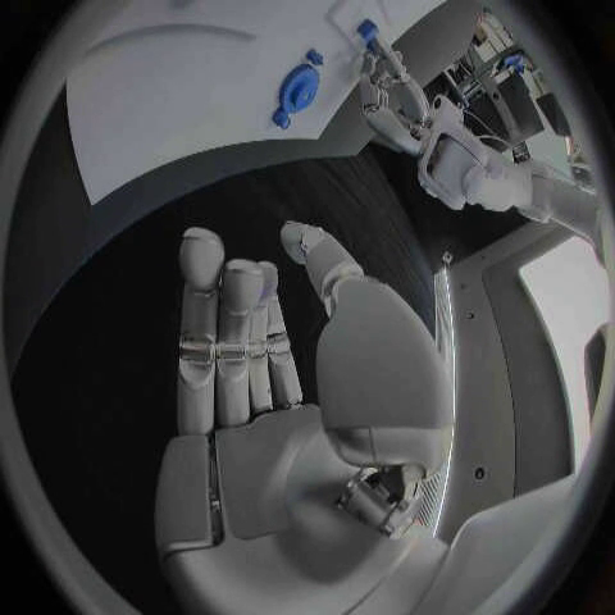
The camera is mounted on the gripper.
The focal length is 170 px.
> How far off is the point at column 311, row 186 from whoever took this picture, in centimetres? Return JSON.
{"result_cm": 109.5}
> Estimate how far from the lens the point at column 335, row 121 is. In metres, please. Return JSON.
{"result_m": 0.301}
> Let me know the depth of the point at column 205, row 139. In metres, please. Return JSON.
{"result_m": 0.142}
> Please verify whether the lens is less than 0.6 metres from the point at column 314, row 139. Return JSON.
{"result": true}
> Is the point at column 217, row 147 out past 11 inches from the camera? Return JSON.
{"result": false}
